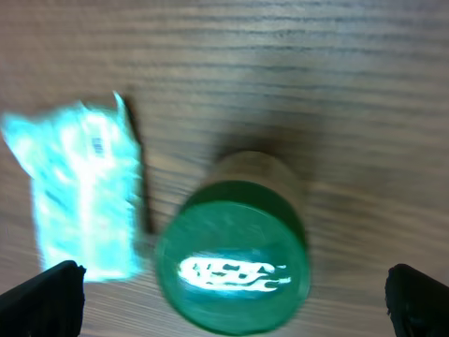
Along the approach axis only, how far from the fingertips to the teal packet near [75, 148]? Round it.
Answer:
10 centimeters
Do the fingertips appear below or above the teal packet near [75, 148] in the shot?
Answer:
Below
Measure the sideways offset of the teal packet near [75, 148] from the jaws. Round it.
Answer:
Left 11 centimeters
